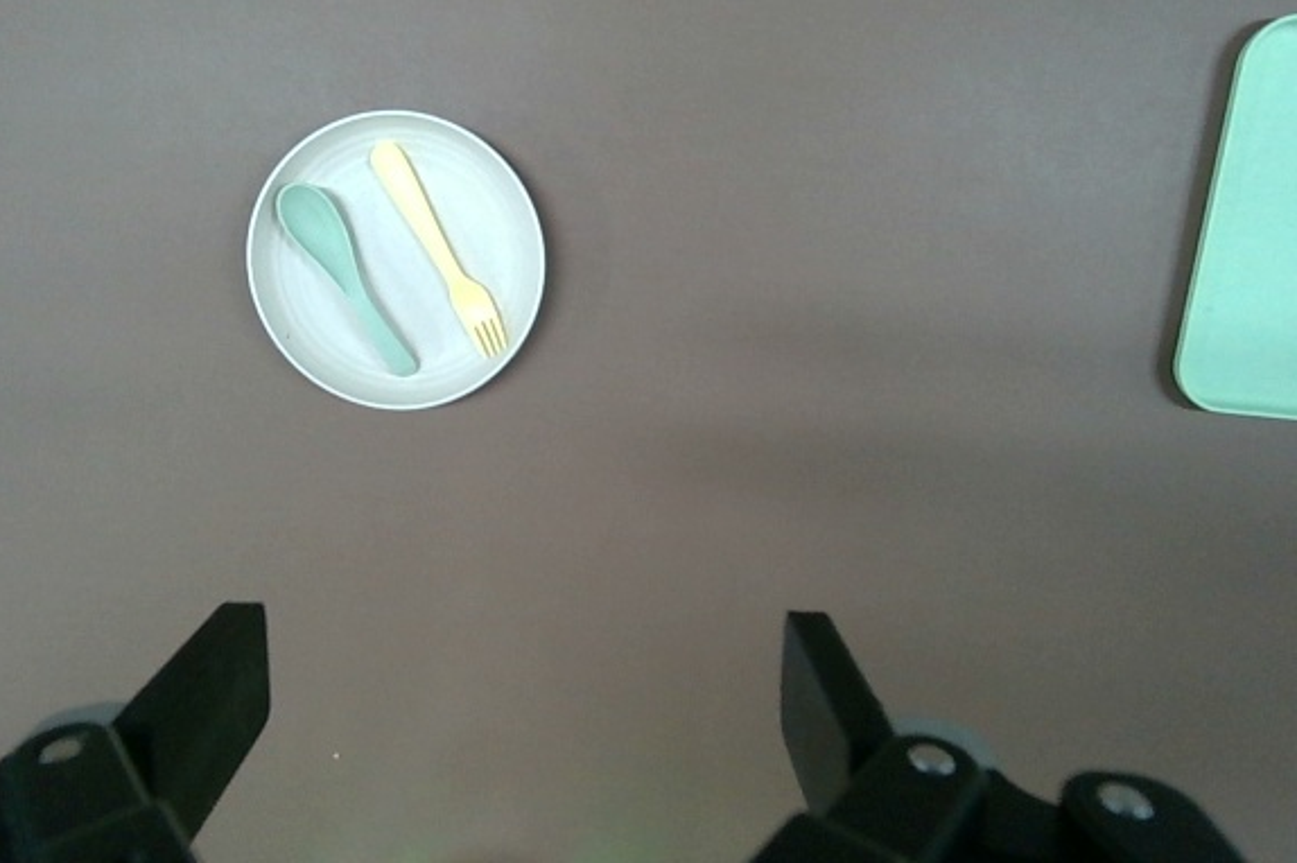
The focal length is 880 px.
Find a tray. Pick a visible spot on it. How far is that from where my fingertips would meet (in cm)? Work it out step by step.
Where the fingertips would meet: at (526, 661), depth: about 16.4 cm
Tray: at (1243, 220), depth: about 58.5 cm
Ahead = object depth - fingertip depth = 58.5 - 16.4 = 42.1 cm
Right of the fingertips: about 45.8 cm
Down from the fingertips: about -13.7 cm
Distance = sqrt(ahead^2 + right^2 + down^2) = sqrt(42.1^2 + 45.8^2 + (-13.7)^2) = 63.7 cm
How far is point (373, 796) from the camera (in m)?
0.661
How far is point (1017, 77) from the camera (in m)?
0.582
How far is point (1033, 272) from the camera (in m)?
0.600
